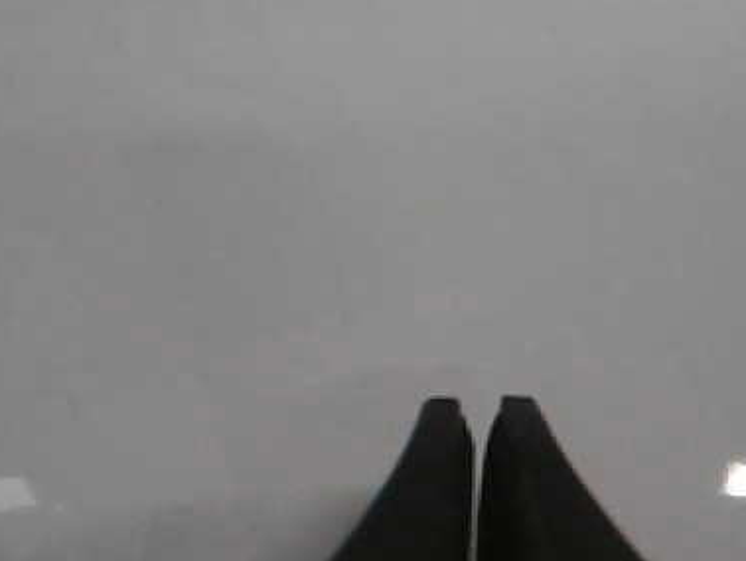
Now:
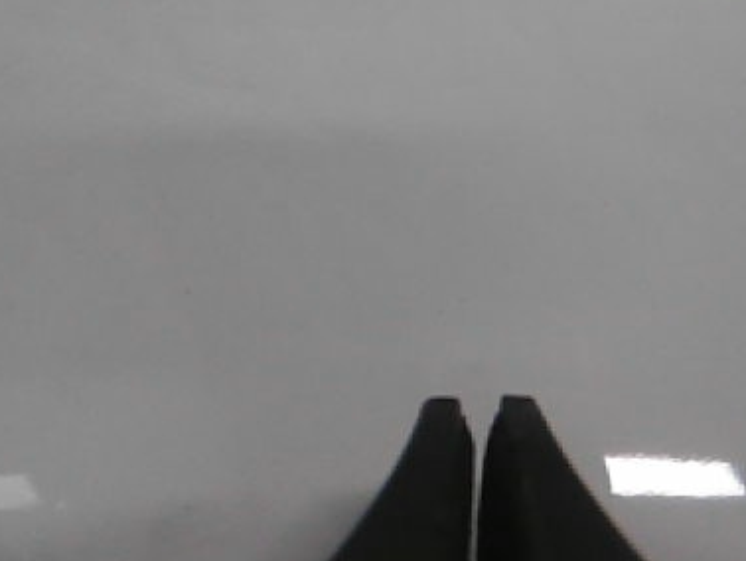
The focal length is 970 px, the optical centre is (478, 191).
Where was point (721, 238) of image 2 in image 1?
[716, 237]
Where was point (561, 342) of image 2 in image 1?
[556, 343]
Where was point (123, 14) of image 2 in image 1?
[118, 18]
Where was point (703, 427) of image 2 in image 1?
[699, 427]
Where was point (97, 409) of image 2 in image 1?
[93, 412]
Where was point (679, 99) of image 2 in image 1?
[674, 99]
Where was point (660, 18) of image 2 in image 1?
[654, 19]
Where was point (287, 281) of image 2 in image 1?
[282, 283]
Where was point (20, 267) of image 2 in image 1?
[16, 270]
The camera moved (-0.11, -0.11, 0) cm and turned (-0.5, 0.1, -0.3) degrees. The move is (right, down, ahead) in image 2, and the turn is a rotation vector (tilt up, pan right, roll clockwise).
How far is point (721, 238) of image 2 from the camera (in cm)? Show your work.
In image 1: (716, 237)
Lens distortion: small
Corrected for the turn = (716, 237) rotated by (0.5, -0.1, 0.3) degrees = (714, 230)
Disparity in y = 230 - 238 = -8 px, too small to triangulate
Depth by eye ≈ 14.3 cm
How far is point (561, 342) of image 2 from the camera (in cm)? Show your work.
In image 1: (556, 343)
Lens distortion: small
Corrected for the turn = (556, 343) rotated by (0.5, -0.1, 0.3) degrees = (553, 335)
Disparity in x = 553 - 561 = -8 px, too small to triangulate
Depth by eye ≈ 14.1 cm
